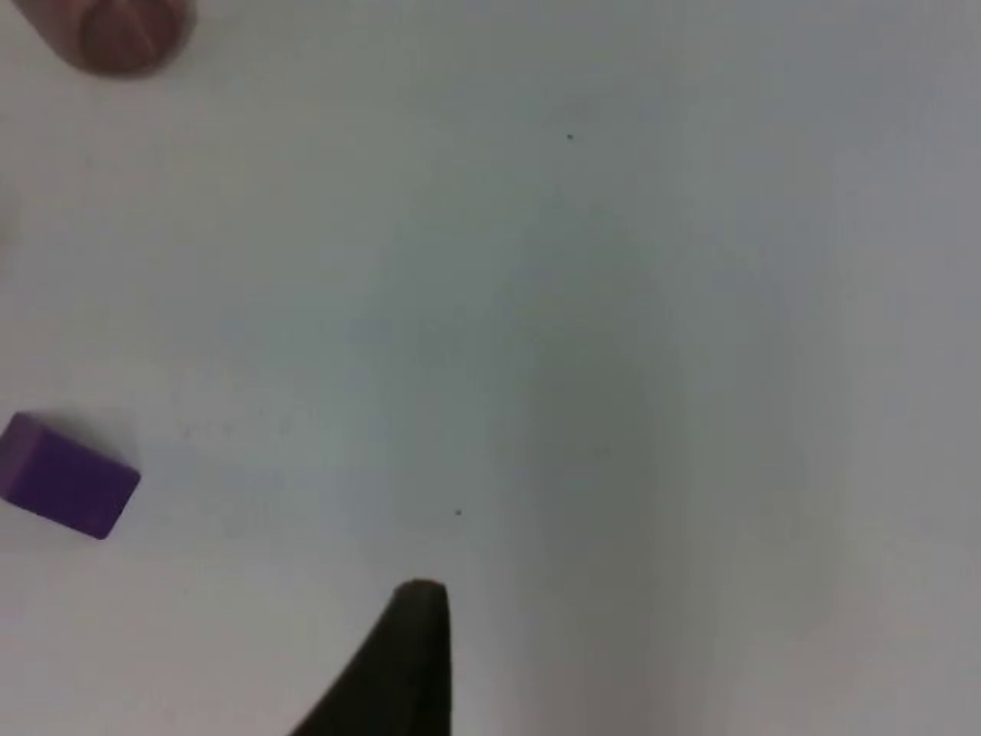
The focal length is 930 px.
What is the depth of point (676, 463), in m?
0.375
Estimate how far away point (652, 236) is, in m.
0.401
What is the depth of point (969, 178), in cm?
40.6
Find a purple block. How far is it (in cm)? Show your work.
Location: (52, 476)
Edges: (41, 514), (77, 443)
Size in the image = √((77 − 41)² + (514 − 443)²) = 80 px
Physical size ≈ 2.8 cm
Distance from the camera = focal length × physical size / size in the image = 930 × 2.8 / 80 = 32.5 cm
